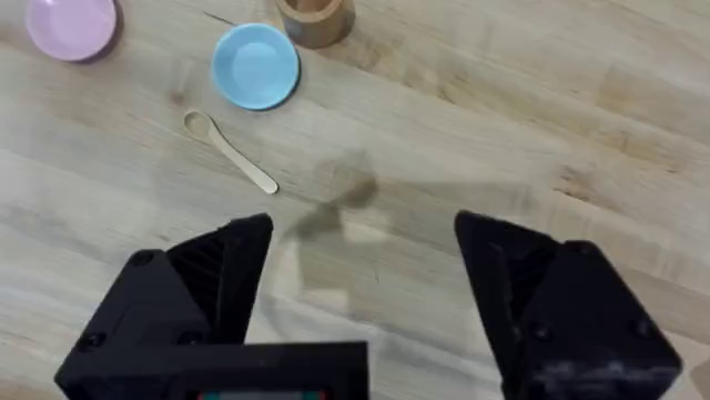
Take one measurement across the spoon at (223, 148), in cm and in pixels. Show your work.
True size ≈ 10.9 cm
Opposite edges: (187, 112), (269, 193)
Apparent size = √((269 - 187)² + (193 - 112)²) = 115 px
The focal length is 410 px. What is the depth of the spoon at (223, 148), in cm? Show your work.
Depth = focal length · true size / apparent size = 410 · 10.9 / 115 = 38.9 cm
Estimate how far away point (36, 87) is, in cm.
37.7
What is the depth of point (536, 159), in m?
0.394
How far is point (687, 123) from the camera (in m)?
0.400
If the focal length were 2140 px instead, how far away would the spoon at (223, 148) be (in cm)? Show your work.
Depth = focal length · true size / apparent size = 2140 · 10.9 / 115 = 202.8 cm
